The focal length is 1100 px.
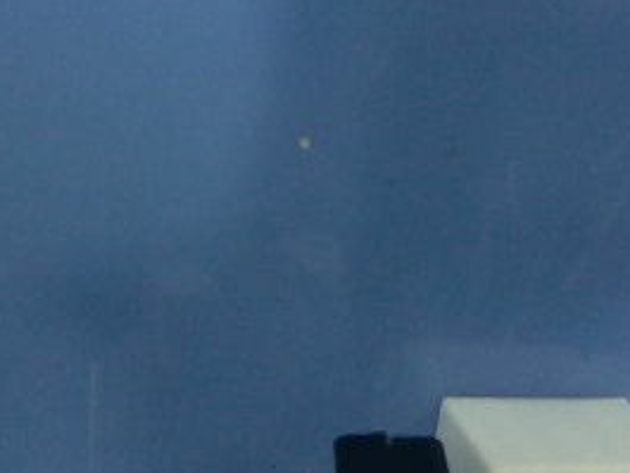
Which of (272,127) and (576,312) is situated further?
(576,312)

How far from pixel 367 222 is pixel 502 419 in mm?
37

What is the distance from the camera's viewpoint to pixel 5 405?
155 mm

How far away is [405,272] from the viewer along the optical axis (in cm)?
16.3

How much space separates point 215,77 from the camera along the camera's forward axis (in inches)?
5.72

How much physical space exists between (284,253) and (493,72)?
0.129 feet

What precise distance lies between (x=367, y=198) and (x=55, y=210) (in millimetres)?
43

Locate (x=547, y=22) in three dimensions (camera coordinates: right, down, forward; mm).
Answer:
(33, -30, 154)

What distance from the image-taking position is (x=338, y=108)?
0.151 m

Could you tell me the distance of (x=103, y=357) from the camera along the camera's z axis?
0.156 m

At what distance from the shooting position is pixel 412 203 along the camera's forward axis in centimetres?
16.0

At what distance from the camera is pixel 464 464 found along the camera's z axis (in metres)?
0.163

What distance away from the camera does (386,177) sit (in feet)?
0.515

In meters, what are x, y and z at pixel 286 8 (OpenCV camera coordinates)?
(-0.004, -0.030, 0.144)

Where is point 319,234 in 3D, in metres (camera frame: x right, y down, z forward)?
(0.001, 0.000, 0.158)

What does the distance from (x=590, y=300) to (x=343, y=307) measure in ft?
0.131

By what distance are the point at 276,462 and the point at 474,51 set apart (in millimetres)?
68

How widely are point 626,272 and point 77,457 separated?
0.285 ft

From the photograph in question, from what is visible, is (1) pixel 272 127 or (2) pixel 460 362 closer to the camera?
(1) pixel 272 127

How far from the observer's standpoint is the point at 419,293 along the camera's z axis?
0.165 meters
